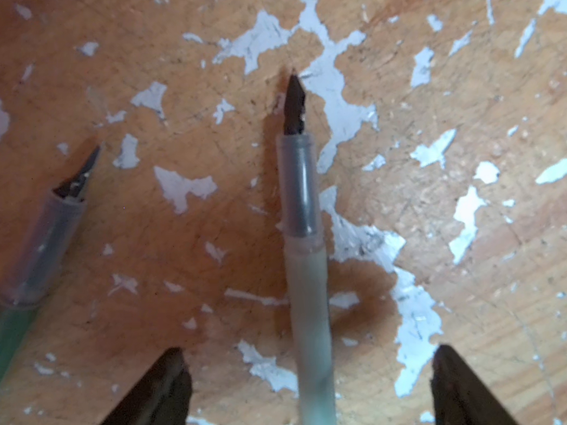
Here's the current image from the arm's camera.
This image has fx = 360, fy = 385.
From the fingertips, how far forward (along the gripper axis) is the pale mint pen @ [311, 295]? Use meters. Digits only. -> 0.012
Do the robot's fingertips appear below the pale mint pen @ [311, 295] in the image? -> yes
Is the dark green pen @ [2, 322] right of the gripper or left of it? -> left
